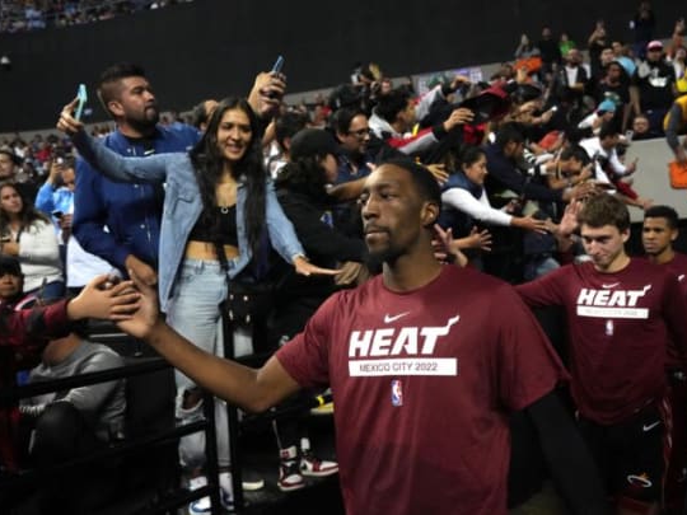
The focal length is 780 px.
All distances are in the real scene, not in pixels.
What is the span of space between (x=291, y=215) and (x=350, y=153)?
973 mm

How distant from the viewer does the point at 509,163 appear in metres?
6.34

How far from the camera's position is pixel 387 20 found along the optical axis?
20.3m

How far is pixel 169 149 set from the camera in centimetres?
414

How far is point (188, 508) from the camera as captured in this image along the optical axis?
3.75 metres

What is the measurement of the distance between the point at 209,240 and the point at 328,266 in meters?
0.99

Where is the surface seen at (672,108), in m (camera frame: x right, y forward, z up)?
(4.64, 10.92, 2.10)

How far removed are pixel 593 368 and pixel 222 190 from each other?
2246 mm

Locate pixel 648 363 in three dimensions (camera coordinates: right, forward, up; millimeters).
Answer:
(1659, 4214, -575)

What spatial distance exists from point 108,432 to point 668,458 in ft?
10.0

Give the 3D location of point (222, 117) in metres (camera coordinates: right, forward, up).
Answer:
(-0.57, 3.72, 0.66)

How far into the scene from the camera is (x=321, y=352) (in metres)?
2.53

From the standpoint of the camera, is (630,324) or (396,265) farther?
(630,324)

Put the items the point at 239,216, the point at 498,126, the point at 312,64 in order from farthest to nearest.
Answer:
the point at 312,64
the point at 498,126
the point at 239,216

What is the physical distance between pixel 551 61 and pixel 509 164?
35.8ft

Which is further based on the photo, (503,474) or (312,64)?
(312,64)

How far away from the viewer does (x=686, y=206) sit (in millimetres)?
10934

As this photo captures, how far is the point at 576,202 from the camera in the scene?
16.3 feet

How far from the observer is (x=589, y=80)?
42.9 feet

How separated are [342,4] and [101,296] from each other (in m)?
20.1

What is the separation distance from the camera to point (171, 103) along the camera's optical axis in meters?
24.1

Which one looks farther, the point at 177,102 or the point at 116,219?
the point at 177,102

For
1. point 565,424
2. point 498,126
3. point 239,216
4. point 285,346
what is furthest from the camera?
point 498,126
